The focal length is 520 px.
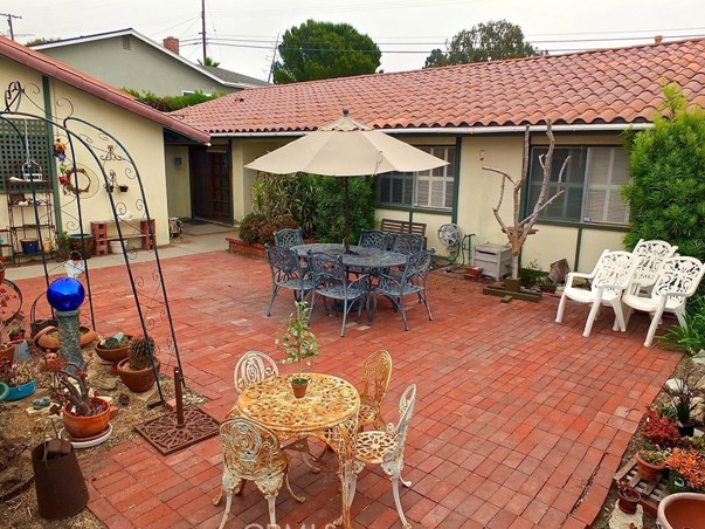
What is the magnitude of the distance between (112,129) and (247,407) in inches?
366

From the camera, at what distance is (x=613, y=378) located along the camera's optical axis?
521 cm

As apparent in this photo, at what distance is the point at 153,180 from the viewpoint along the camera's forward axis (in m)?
11.4

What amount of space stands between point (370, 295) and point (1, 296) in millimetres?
4198

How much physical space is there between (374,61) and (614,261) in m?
29.0

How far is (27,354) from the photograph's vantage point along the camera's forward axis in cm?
533

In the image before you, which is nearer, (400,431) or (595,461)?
(400,431)

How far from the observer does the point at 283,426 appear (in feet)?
9.93

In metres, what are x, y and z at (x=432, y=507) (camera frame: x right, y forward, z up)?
(0.49, 3.24, -1.51)

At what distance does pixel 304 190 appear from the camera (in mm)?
10753

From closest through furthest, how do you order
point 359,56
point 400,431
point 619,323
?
point 400,431
point 619,323
point 359,56

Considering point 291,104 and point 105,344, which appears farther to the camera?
point 291,104

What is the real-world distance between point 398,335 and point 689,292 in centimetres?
336

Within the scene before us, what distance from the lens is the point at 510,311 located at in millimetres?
7389

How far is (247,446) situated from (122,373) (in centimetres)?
236

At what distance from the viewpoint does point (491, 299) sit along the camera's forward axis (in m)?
8.03

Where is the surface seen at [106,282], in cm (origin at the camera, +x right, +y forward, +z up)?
(-399, 853, -29)

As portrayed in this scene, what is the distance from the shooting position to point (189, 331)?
6306 mm

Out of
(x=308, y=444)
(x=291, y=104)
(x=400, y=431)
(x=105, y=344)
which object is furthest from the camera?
(x=291, y=104)

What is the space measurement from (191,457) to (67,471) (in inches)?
34.1

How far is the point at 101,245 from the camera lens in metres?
10.6

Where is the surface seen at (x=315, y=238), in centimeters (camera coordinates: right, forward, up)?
(-77, 1077, 54)

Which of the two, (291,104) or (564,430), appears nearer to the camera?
(564,430)
